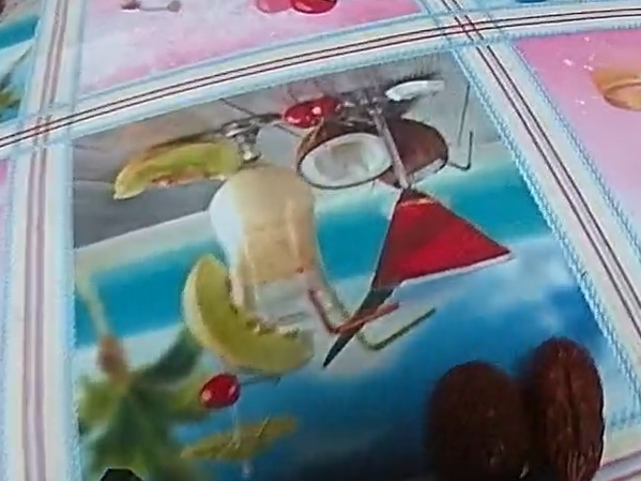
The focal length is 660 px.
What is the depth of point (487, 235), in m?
0.15
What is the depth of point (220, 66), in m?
0.20
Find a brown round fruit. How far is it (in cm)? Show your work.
Position in the image: (479, 433)
Opposite edges: (427, 432), (529, 432)
Span in pixels = 529 − 427 = 102 px
Physical span ≈ 1.9 cm
Distance from the camera = focal length × physical span / span in pixels = 660 × 1.9 / 102 = 12.3 cm
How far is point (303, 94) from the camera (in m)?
0.18
